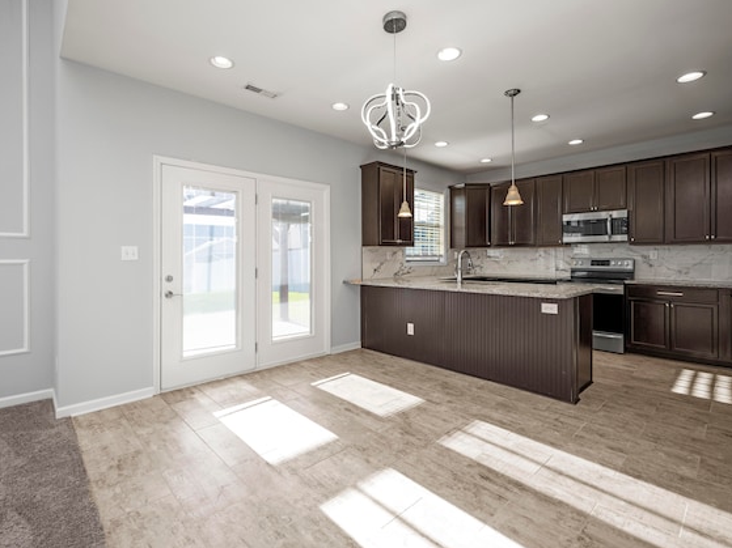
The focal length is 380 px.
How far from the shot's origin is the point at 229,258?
3.79 meters

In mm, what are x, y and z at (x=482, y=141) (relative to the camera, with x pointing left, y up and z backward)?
(-1545, 1756, -5009)

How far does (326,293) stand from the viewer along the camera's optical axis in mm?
4671

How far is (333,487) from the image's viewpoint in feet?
6.66

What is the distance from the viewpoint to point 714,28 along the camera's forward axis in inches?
100

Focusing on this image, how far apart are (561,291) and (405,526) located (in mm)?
2436

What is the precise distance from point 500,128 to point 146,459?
4.67m

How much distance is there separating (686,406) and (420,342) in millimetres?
2381

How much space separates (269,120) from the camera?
4102mm

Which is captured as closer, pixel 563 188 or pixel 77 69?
pixel 77 69

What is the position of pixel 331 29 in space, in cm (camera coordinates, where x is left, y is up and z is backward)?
(23, 165, -252)

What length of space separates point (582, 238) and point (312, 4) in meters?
4.65

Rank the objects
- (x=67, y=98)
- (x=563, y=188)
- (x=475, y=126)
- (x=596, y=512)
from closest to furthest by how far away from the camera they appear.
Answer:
(x=596, y=512)
(x=67, y=98)
(x=475, y=126)
(x=563, y=188)

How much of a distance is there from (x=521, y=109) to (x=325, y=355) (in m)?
3.53

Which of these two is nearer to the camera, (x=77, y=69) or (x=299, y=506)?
(x=299, y=506)

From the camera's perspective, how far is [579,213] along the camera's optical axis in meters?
5.32

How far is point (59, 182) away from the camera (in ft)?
9.42

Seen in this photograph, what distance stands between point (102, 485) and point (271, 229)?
2673 mm

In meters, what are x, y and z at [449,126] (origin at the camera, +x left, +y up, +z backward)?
(-0.97, 1.72, -4.38)

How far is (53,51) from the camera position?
323 cm

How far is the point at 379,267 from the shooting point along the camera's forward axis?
5.35 metres

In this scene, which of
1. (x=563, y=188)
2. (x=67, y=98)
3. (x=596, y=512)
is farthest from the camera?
(x=563, y=188)
